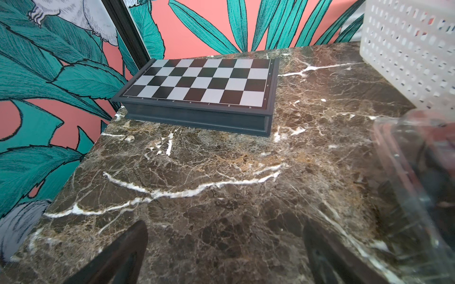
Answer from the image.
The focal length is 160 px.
[INFO] finger alignment to the white basket at (408,34) (mm; positive means right and up): (+216, +105)
[INFO] the white basket at (408,34) distance from lens (mm): 186
